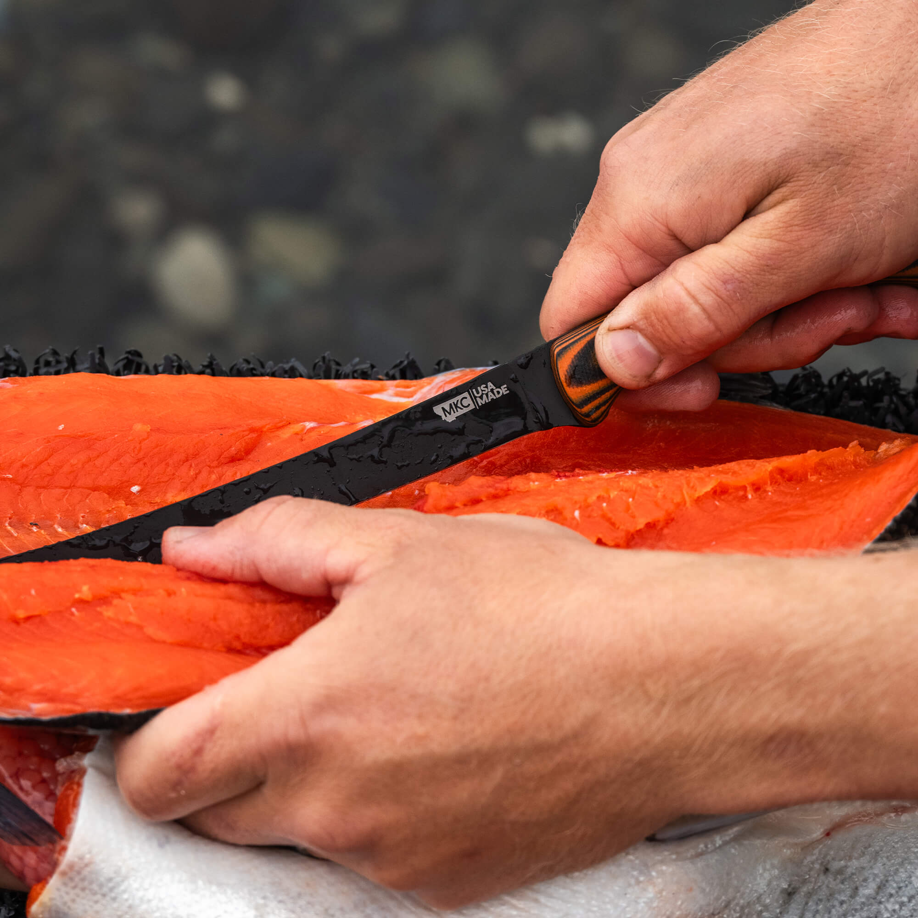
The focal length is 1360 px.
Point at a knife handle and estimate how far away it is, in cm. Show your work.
Pixel: (582, 374)
Endpoints: (573, 328), (594, 426)
Size in the image = sqrt((594 - 573)**2 + (426 - 328)**2) = 100 px
Actual size ~ 2.5 cm
Depth = focal length * actual size / size in the image = 1360 * 2.5 / 100 = 34.0 cm
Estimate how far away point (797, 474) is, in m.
0.327
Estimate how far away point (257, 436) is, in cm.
34.6
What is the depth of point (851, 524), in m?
0.299
